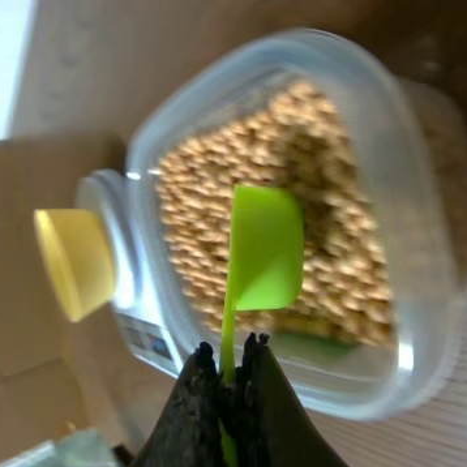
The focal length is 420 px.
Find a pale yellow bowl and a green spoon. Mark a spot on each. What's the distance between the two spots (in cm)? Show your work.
Pale yellow bowl: pixel (75, 249), depth ≈ 38.2 cm
Green spoon: pixel (266, 219), depth ≈ 13.7 cm
Gap across the image ≈ 14.6 cm
Depth gap = 38.2 − 13.7 = 24.5 cm
Total distance = √(gap across the image² + depth gap²) = √(14.6² + 24.5²) = 28.5 cm
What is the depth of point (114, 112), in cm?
41.6
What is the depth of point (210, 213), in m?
0.198
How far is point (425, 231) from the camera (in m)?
0.095
